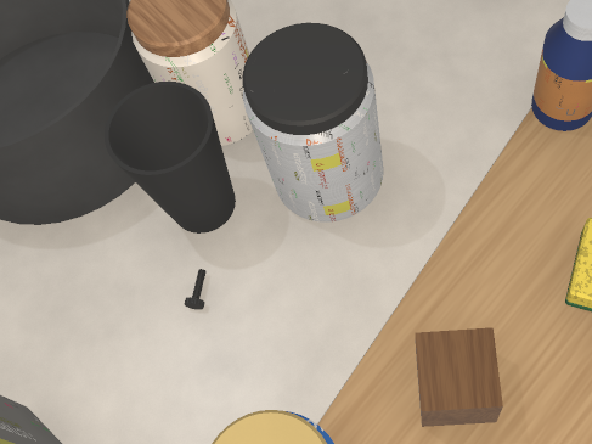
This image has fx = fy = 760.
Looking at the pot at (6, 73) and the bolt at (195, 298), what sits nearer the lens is the bolt.
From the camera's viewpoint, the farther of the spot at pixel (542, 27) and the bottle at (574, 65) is the spot at pixel (542, 27).
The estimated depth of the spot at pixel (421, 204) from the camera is 0.583 meters.
